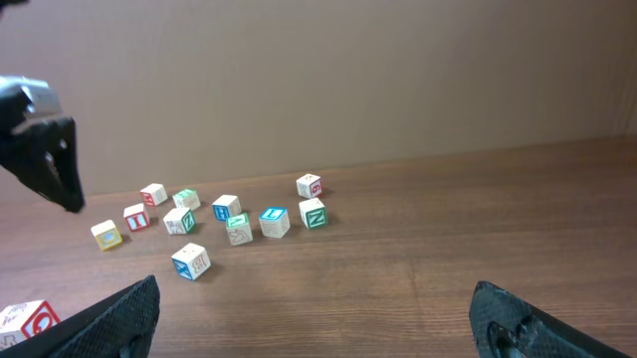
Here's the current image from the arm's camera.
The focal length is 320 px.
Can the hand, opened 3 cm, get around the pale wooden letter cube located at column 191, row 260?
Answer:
No
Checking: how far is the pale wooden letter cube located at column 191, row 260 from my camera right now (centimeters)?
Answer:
~38.5 cm
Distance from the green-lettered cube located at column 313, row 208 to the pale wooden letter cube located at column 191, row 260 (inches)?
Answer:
~6.6 in
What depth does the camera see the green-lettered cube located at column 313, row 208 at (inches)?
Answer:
~17.7 in
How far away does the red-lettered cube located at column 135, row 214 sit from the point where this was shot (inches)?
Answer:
~20.4 in
